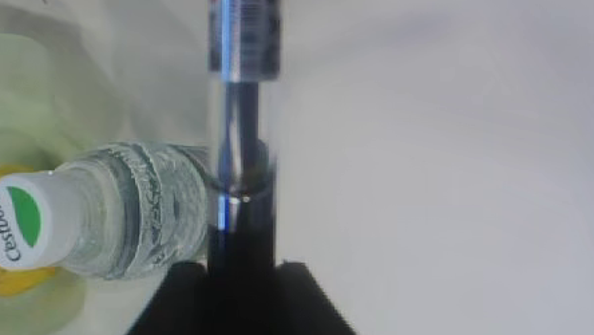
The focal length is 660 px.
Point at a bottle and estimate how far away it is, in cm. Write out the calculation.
Pixel: (117, 213)
Opposite edges: (91, 152), (91, 275)
Span in pixels = 275 - 152 = 123 px
Actual span ≈ 4.8 cm
Depth = focal length · actual span / span in pixels = 660 · 4.8 / 123 = 25.8 cm
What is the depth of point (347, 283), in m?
0.35
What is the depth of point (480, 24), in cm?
32.8
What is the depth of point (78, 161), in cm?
25.8
